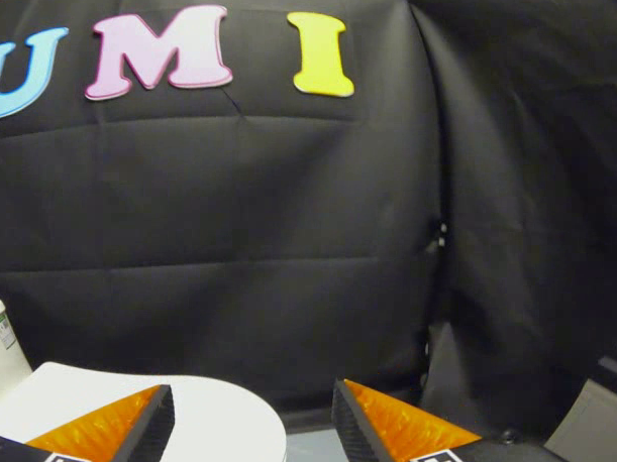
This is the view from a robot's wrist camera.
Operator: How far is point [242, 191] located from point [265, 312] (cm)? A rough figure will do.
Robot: Approximately 33 centimetres.
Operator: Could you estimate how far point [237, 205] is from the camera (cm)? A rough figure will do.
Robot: Approximately 72 centimetres.
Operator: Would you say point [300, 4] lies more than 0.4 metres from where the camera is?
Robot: Yes.
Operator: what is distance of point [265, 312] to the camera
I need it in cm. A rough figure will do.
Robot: Approximately 76 centimetres.
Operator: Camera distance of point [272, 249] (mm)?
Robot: Approximately 754 millimetres.
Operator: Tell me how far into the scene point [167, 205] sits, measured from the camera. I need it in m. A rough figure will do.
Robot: Approximately 0.68 metres.
